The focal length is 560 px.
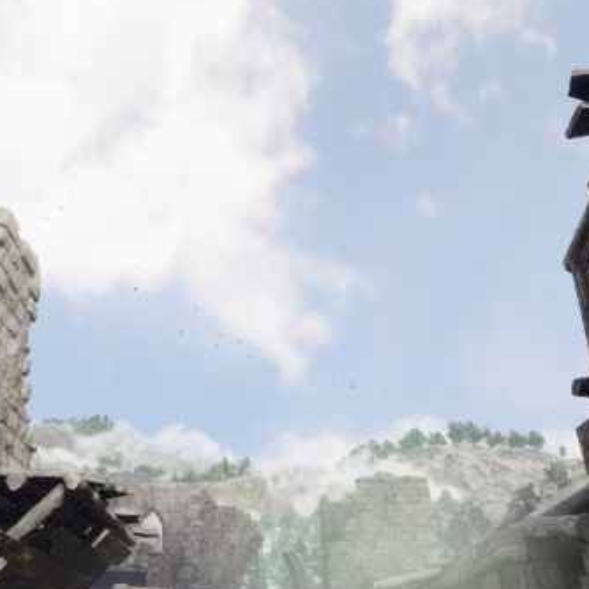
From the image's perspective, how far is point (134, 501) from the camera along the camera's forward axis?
1211 inches

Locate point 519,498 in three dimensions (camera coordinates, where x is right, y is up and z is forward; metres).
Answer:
(25.71, -23.85, 63.54)

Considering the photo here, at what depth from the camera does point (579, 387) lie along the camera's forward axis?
9.49 meters

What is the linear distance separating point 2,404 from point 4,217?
11.6 feet

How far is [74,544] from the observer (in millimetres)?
9652

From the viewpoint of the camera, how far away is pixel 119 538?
1160 cm

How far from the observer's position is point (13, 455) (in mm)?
10575

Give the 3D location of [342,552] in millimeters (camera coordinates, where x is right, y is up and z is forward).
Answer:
(2658, -14508, 29665)

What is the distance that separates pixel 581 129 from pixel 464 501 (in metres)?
76.8

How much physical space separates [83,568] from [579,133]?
38.4 feet

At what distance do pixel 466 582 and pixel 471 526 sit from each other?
216 ft

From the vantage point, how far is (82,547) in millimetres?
10042

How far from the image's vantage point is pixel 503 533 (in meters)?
12.4

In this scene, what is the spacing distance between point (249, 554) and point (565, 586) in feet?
74.9

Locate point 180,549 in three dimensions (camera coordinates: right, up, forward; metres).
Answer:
(-6.39, -14.30, 29.21)

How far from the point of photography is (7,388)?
34.5ft

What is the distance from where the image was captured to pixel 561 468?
62.0 meters
